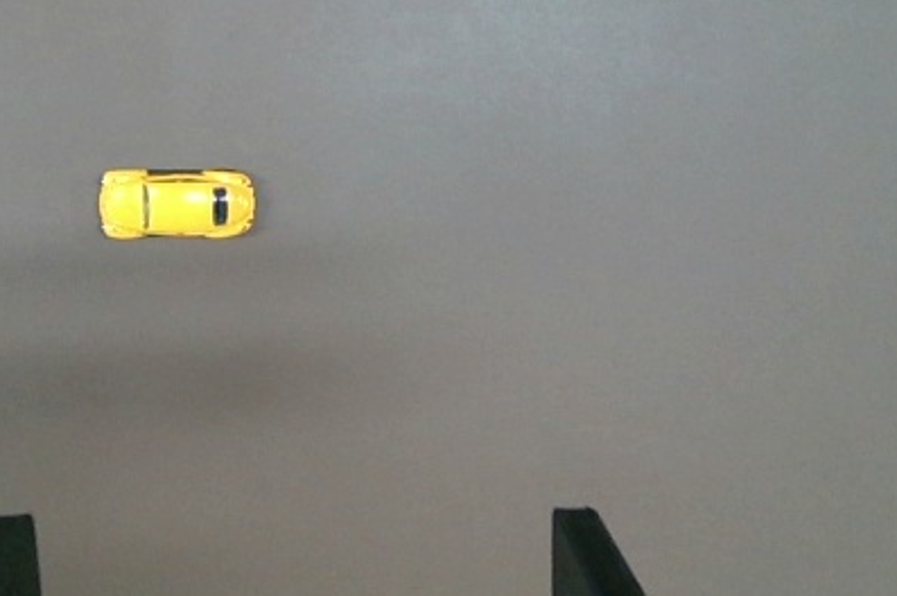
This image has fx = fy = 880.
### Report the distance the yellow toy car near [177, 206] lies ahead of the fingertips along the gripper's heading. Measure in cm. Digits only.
41.8

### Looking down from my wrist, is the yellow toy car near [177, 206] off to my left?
Yep

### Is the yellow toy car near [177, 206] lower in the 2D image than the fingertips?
Nope

